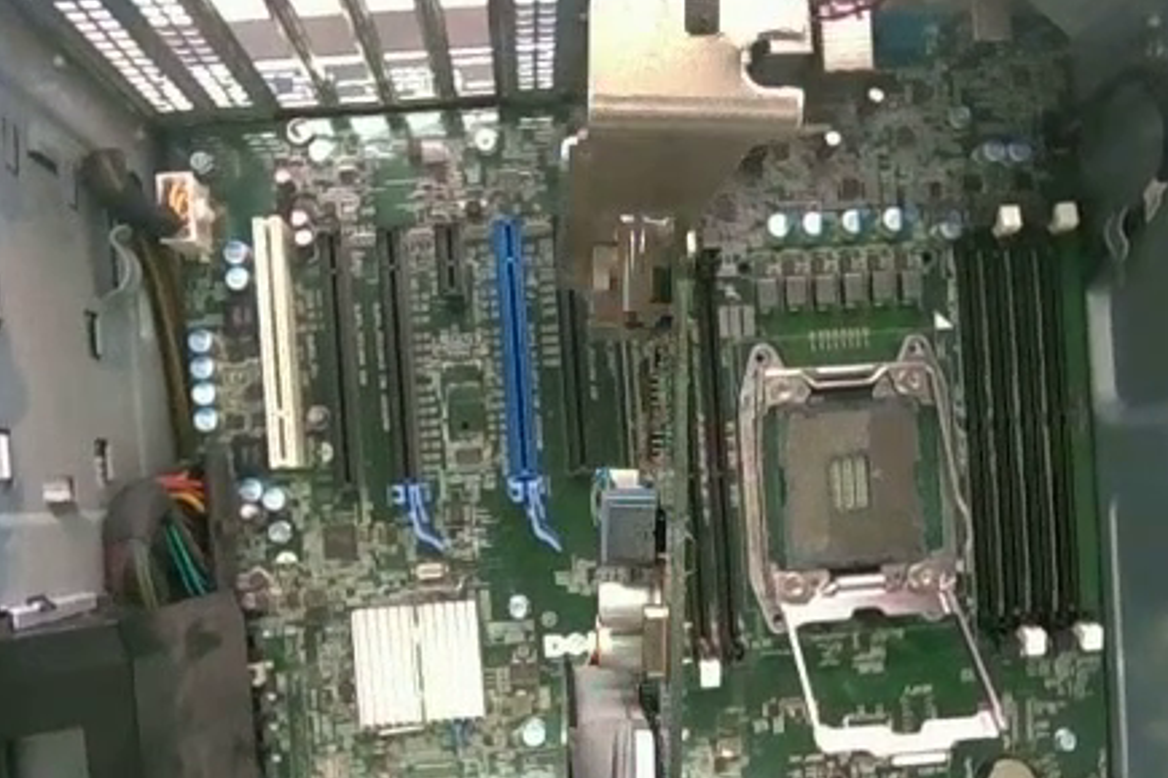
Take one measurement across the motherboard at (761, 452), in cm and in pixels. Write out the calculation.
Actual span: about 30.5 cm
Opposite edges: (240, 503), (1089, 421)
Span in the image = sqrt((1089 - 240)^2 + (503 - 421)^2) = 853 px
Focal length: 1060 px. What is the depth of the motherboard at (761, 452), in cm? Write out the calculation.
Distance = focal length * actual span / span in the image = 1060 * 30.5 / 853 = 37.9 cm
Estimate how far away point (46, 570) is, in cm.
27.0
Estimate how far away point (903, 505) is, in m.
0.38
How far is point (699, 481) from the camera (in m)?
0.38
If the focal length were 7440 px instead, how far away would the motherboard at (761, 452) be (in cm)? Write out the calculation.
Distance = focal length * actual span / span in the image = 7440 * 30.5 / 853 = 266.0 cm
